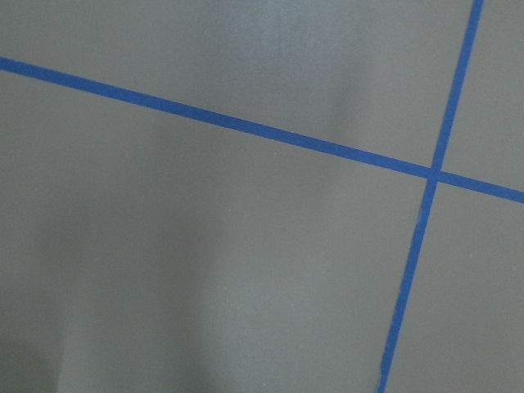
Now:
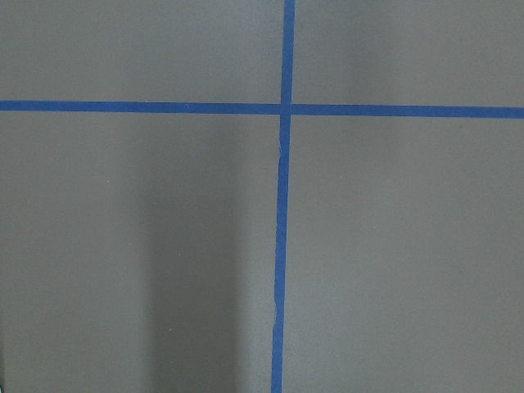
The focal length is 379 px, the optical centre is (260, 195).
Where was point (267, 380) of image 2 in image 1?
out of view
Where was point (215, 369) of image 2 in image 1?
out of view
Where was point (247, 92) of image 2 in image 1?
[400, 147]
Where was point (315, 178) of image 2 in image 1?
[447, 252]
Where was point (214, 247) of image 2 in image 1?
[328, 305]
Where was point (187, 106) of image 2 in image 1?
[336, 145]
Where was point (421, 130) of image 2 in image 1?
out of view
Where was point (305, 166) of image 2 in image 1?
[440, 238]
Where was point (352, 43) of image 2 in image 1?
[510, 125]
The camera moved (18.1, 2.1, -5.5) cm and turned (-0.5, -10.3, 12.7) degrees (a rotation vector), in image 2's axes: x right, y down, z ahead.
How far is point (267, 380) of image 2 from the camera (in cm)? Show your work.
In image 1: out of view, so can't triangulate
Estimated depth ~ 36.6 cm
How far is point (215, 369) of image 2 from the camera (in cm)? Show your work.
In image 1: out of view, so can't triangulate
Estimated depth ~ 36.8 cm
